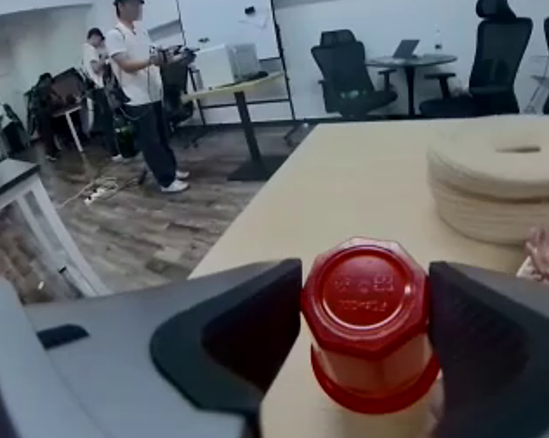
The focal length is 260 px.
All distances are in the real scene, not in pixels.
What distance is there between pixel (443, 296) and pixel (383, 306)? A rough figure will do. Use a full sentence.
Between pixel (443, 296) and pixel (383, 306), the distance is 2cm.
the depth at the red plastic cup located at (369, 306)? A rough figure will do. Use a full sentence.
The depth of the red plastic cup located at (369, 306) is 9cm.
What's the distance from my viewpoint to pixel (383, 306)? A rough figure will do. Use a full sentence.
The camera sees pixel (383, 306) at a depth of 9cm.
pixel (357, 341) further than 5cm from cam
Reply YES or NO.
YES
